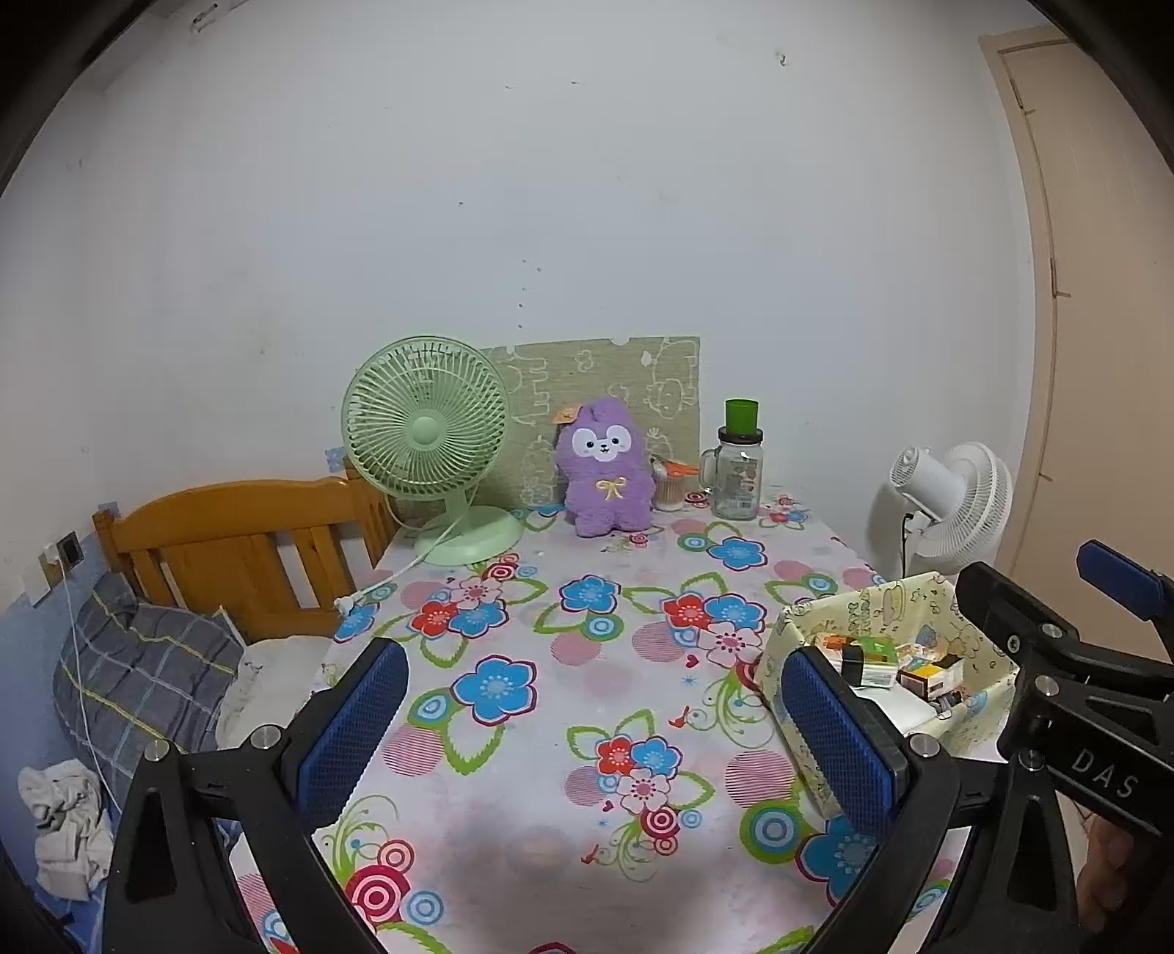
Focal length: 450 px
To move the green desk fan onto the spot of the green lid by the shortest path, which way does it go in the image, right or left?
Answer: right
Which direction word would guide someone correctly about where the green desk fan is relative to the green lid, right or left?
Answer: left
